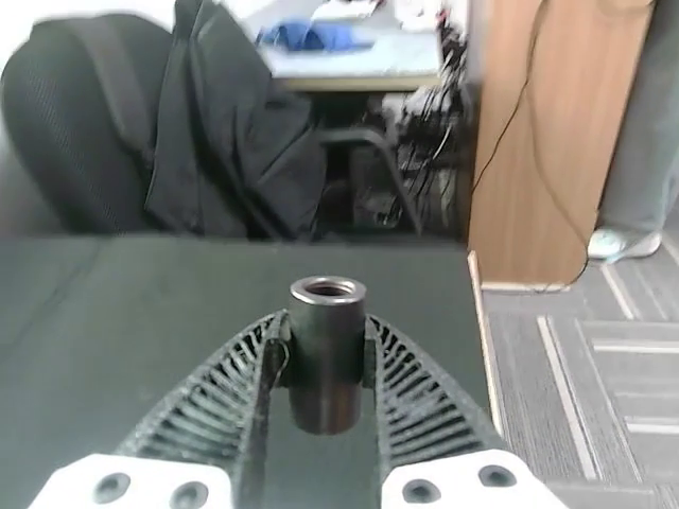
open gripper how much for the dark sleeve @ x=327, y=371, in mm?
Roughly 18 mm.
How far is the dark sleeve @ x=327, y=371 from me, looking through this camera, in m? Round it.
Roughly 0.12 m.
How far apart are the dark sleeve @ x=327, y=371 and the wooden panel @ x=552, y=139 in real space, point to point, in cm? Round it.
About 100 cm apart.
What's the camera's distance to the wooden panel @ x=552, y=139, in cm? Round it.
Close to 98 cm.
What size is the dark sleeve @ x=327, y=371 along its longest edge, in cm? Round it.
I make the dark sleeve @ x=327, y=371 about 4 cm.
